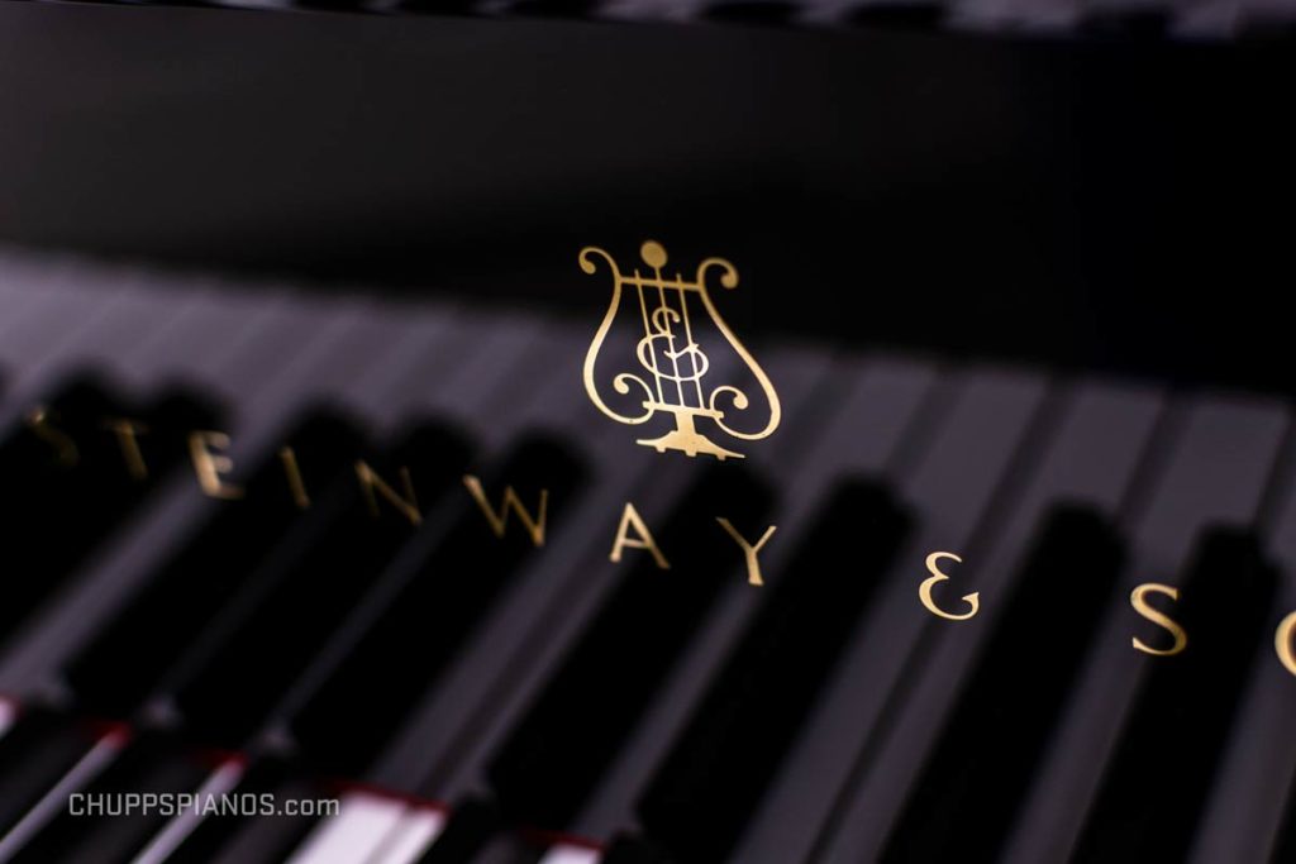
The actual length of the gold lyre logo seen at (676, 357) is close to five centimetres.
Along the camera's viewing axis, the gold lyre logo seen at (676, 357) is forty-three centimetres out.
